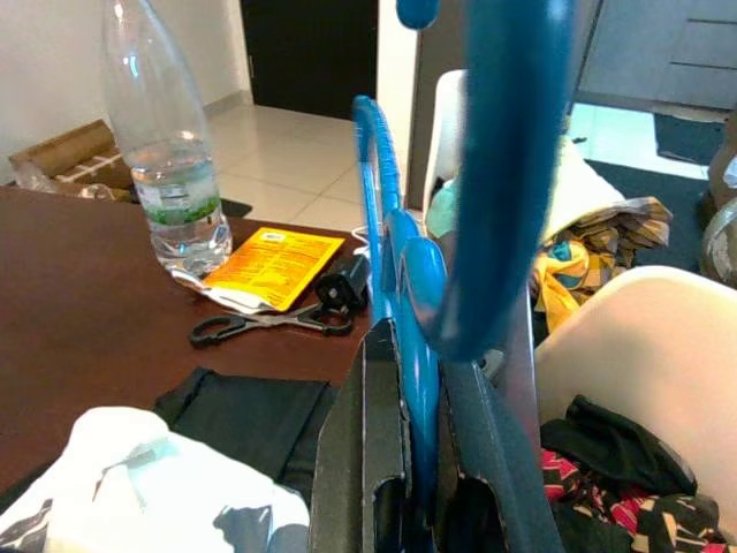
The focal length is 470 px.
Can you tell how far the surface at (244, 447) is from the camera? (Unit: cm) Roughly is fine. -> Depth: 32 centimetres.
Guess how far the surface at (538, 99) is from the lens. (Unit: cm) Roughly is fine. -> About 5 centimetres.
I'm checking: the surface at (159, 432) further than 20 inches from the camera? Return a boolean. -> false
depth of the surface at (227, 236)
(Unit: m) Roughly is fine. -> Around 0.52 metres.
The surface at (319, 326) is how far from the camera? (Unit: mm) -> Looks like 444 millimetres.
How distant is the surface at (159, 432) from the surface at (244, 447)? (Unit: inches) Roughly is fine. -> About 3 inches apart.
